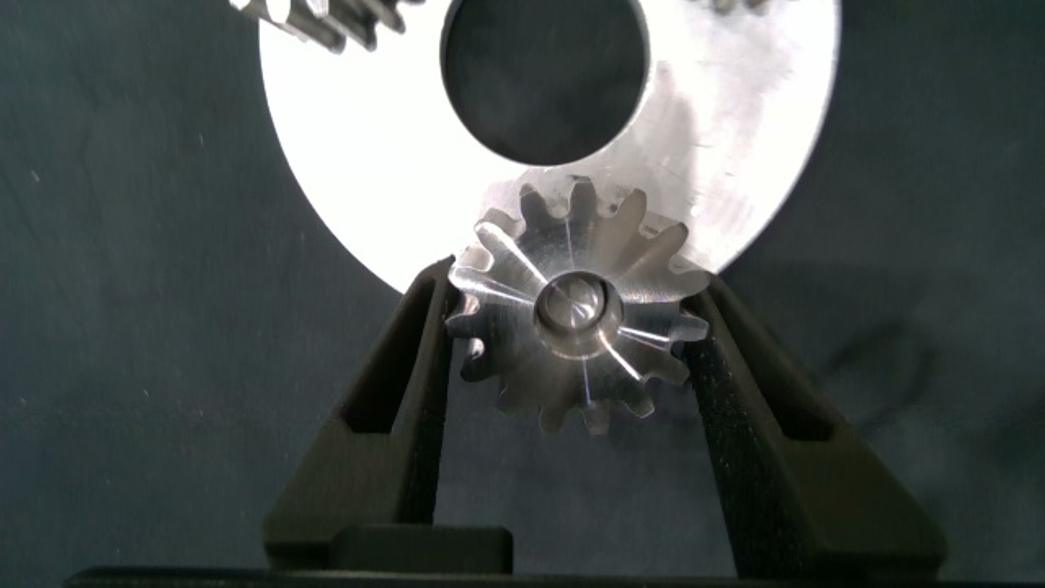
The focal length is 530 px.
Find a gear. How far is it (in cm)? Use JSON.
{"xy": [572, 319], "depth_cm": 10.4}
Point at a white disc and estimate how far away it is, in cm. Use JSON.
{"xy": [400, 178], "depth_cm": 13.8}
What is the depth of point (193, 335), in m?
0.154
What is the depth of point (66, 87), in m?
0.140
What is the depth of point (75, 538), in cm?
16.9
